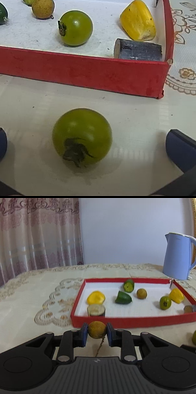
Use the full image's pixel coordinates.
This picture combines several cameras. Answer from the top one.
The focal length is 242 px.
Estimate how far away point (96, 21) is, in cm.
28.6
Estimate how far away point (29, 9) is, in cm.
31.6
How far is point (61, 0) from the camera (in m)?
0.339
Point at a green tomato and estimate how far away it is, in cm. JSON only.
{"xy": [82, 136], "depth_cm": 12.5}
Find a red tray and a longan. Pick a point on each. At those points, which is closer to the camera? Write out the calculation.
Red tray: pixel (28, 61), depth: about 18.8 cm
Longan: pixel (42, 6), depth: about 27.6 cm
Depths: 18.8 < 27.6
Closer: red tray
